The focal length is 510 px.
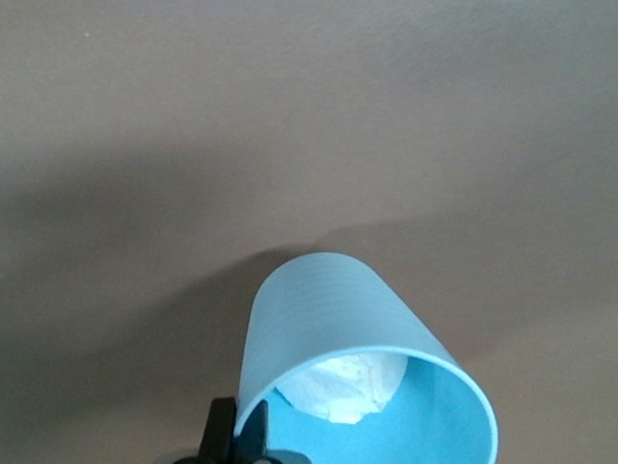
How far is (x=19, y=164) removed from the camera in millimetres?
207

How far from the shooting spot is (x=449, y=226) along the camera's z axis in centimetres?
23.6

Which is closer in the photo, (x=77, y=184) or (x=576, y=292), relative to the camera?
(x=77, y=184)

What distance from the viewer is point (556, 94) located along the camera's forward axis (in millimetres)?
222

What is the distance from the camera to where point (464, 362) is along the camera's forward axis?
10.13 inches

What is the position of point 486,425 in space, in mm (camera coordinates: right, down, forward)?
(52, 56, 152)

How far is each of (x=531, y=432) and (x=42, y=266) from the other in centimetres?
26.0

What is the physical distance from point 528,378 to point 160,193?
0.20 meters

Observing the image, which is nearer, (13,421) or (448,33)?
(448,33)

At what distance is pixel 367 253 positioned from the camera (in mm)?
235

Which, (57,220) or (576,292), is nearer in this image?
(57,220)

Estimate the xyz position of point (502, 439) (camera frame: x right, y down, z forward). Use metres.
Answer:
(0.102, 0.110, 0.275)

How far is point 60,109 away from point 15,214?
0.05 metres

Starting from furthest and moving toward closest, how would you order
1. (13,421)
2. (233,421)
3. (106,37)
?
(13,421), (106,37), (233,421)

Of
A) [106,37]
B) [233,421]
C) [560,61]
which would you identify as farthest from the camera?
[560,61]

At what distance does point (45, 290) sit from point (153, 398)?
0.07 metres

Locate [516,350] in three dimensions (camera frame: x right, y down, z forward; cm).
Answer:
(10.3, 5.9, 26.0)

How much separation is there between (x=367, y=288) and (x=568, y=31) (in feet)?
0.44

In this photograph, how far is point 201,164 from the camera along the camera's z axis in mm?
215

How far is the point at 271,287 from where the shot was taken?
21.2cm

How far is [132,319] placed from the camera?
0.757 feet

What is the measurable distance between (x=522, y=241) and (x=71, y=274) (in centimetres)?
20.6

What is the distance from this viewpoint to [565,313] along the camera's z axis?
256 mm
